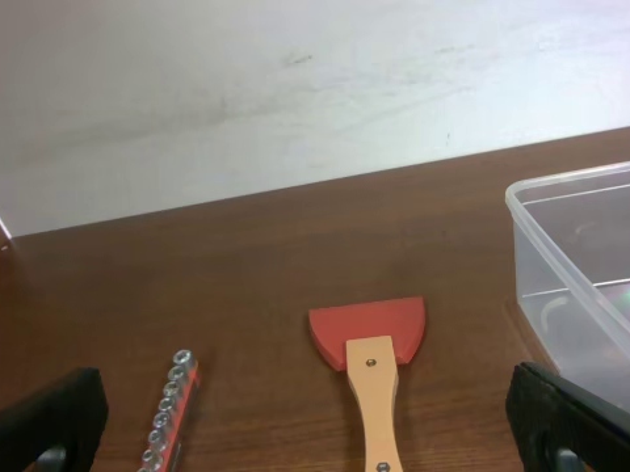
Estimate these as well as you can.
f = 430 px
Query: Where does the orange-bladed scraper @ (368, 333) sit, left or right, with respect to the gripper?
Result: right
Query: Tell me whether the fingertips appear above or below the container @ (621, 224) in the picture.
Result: below
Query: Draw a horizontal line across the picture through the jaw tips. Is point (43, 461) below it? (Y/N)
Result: Y
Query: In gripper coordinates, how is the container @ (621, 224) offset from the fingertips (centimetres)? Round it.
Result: 22 right, 5 down, 21 forward
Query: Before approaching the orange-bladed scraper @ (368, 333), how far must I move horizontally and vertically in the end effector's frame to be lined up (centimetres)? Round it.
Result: 5 right, 14 down
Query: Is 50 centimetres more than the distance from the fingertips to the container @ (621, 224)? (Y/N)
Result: Y
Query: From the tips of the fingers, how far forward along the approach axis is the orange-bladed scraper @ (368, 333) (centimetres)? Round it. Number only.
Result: 19
